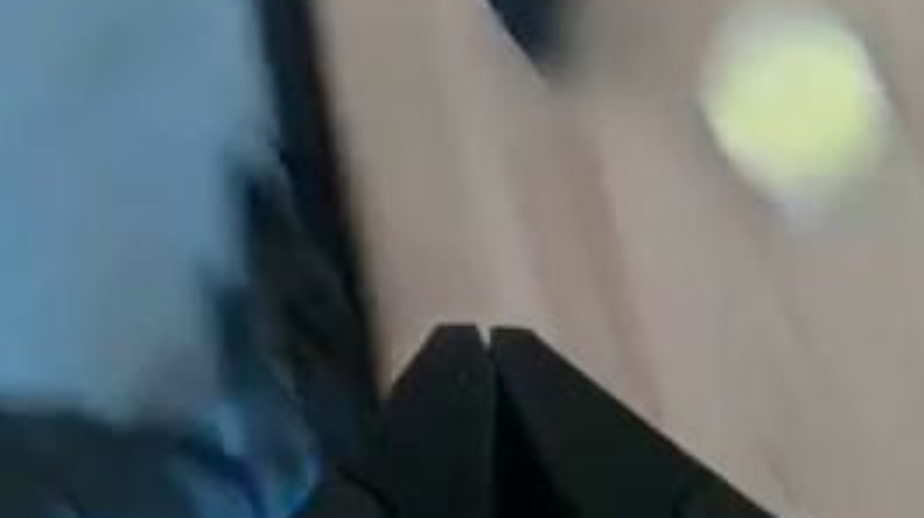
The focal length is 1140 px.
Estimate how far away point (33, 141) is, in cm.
163.6
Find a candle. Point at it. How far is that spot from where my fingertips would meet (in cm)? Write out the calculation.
Where the fingertips would meet: pixel (497, 374), depth: about 10.9 cm
Candle: pixel (799, 103), depth: about 32.2 cm
Forward = object depth - fingertip depth = 32.2 - 10.9 = 21.3 cm
Right of the fingertips: about 10.6 cm
Down from the fingertips: about -4.0 cm
Distance = sqrt(forward^2 + right^2 + down^2) = sqrt(21.3^2 + 10.6^2 + (-4.0)^2) = 24.1 cm
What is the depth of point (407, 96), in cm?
42.4
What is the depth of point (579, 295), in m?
0.380
